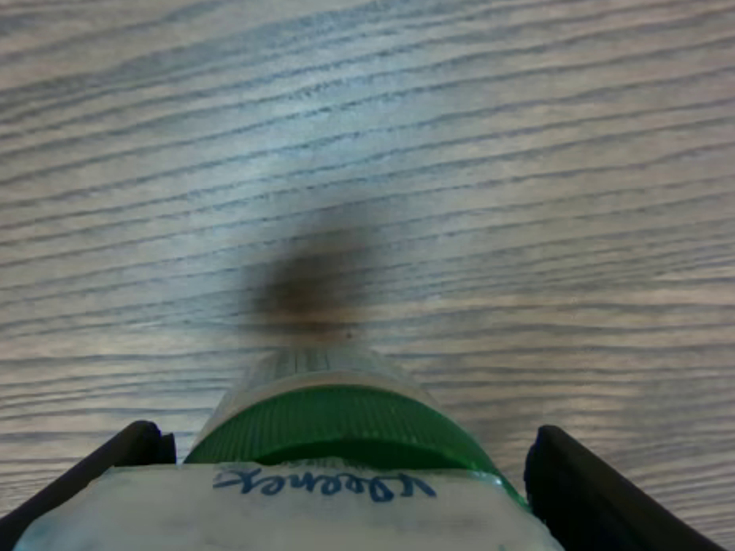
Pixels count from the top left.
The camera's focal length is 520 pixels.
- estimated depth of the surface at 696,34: 207 mm
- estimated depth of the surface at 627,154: 210 mm
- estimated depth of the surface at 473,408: 216 mm
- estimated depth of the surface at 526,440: 219 mm
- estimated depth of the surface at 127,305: 196 mm
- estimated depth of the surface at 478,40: 198 mm
